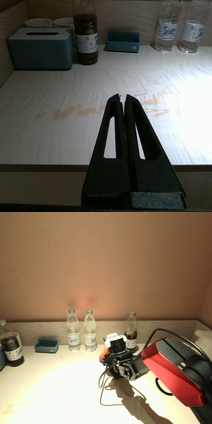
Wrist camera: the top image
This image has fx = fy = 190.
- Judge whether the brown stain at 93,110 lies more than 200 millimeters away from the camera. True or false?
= True
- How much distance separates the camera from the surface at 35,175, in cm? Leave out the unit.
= 32.3
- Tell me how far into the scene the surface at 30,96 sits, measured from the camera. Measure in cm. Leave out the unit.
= 45.1
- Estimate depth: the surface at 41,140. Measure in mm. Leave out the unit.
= 346
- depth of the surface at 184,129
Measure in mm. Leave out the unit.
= 371
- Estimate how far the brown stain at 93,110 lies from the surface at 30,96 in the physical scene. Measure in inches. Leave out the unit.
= 6.2
